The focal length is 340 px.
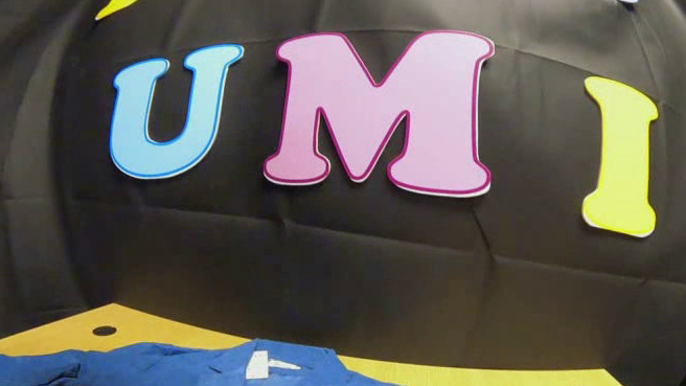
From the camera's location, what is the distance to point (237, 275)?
1.815 feet

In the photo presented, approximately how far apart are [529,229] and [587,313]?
0.642ft

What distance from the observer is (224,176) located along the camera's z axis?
54.8cm

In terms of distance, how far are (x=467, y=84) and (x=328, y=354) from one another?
51.5 centimetres

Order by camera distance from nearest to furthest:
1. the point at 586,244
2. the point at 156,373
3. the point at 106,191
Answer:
the point at 156,373
the point at 586,244
the point at 106,191

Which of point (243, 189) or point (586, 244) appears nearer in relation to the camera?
point (586, 244)

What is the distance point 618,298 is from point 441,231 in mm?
336

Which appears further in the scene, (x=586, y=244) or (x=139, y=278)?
(x=139, y=278)

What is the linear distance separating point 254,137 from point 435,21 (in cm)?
36.7

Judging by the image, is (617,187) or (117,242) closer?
(617,187)

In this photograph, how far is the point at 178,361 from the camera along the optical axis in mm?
410

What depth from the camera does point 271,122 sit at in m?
0.527

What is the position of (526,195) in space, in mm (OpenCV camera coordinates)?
(262, -8, 435)

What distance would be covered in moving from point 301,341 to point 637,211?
0.630 meters

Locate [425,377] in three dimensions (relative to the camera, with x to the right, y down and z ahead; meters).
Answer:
(0.123, 0.310, 0.422)

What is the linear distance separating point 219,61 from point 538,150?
560mm

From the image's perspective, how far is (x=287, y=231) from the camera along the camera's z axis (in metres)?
0.527

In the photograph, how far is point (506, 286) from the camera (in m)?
0.443

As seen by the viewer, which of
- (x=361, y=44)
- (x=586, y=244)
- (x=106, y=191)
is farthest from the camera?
(x=106, y=191)

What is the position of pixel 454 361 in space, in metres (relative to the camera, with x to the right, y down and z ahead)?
(0.185, 0.309, 0.465)

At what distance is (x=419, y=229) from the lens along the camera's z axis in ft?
1.562

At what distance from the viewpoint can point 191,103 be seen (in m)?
0.554

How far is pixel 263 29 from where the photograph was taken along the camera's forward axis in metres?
0.546
